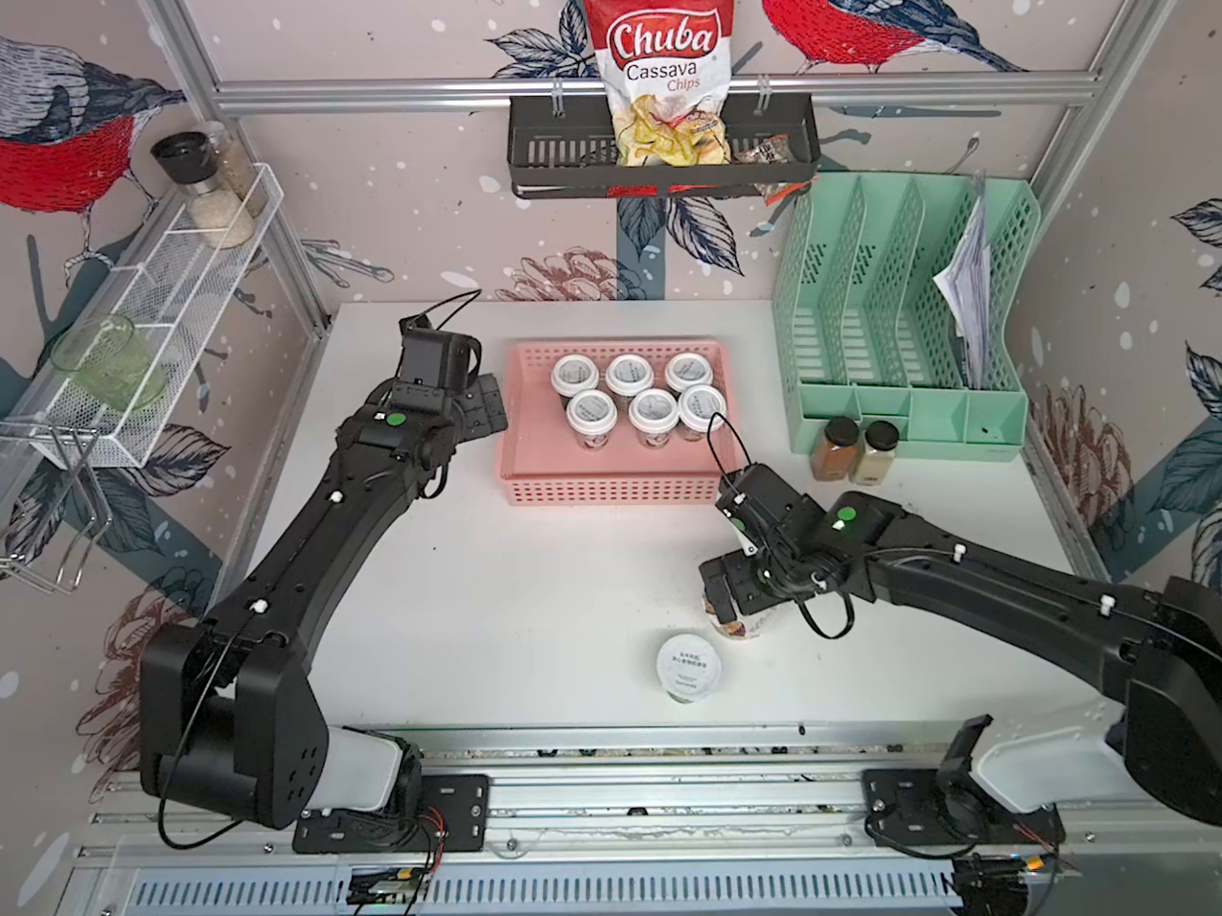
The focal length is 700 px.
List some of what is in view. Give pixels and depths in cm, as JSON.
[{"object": "orange spice bottle", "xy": [837, 457], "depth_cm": 95.9}, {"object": "beige spice bottle", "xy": [872, 462], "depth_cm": 96.4}, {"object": "red Chuba chips bag", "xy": [670, 102], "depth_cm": 85.9}, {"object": "papers in organizer", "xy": [965, 278], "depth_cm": 90.8}, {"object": "green plastic file organizer", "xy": [865, 332], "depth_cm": 119.8}]
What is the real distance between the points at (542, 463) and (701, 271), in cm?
45.7
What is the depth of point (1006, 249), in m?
1.059
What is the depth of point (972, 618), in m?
0.640
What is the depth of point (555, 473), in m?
1.031
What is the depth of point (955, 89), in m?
0.944
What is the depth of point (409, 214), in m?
1.136
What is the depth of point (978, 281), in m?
0.914
